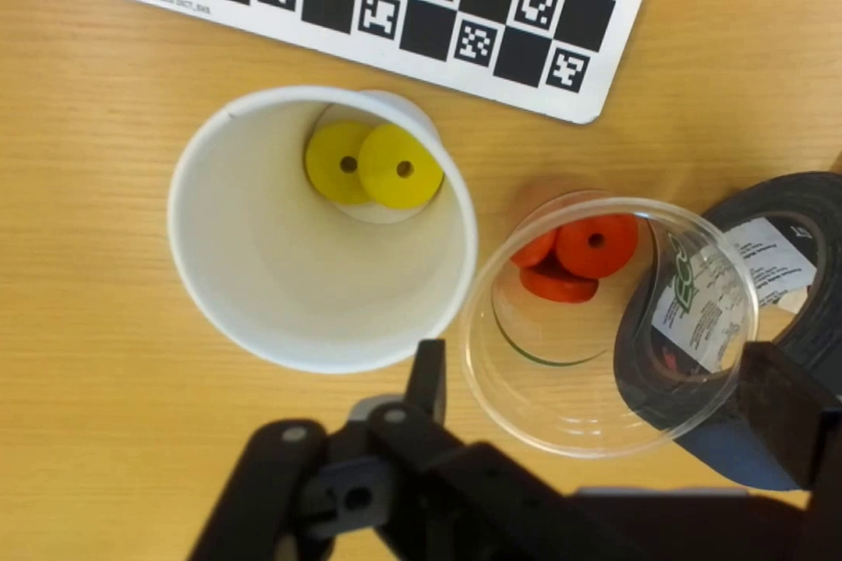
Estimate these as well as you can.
- If the white cup tows the orange disc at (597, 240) behind it, which way is the pair heading in the image, right or left?
= left
- Which side of the orange disc, left or right in the image, would need padding to protect it from a sideways knock against the white cup?
= left
